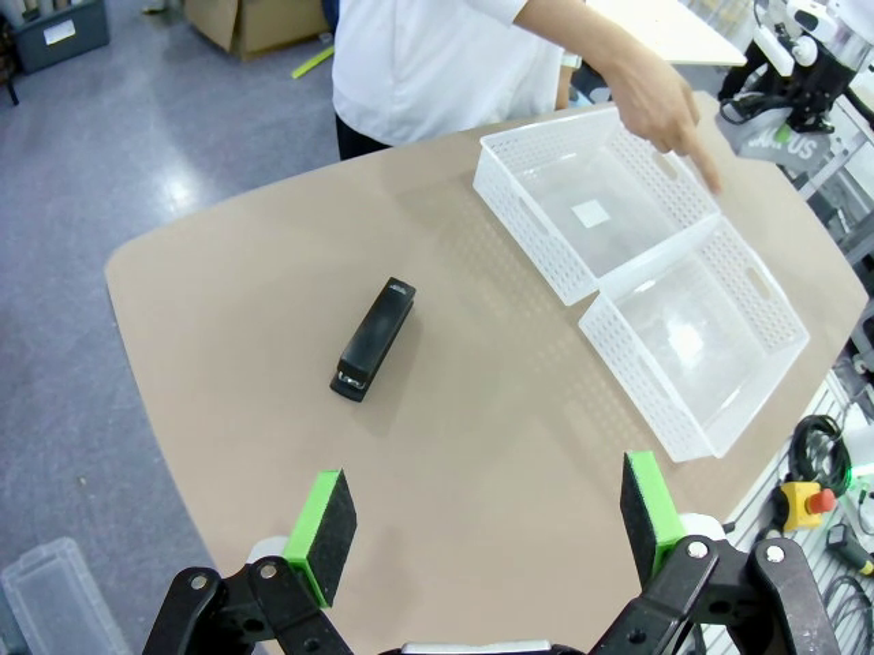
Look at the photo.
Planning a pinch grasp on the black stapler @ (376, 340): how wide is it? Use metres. Maybe 0.032 m.
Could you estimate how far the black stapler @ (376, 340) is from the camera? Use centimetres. The black stapler @ (376, 340) sits about 42.0 cm away.
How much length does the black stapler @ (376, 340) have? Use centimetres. 11.9 cm end to end.
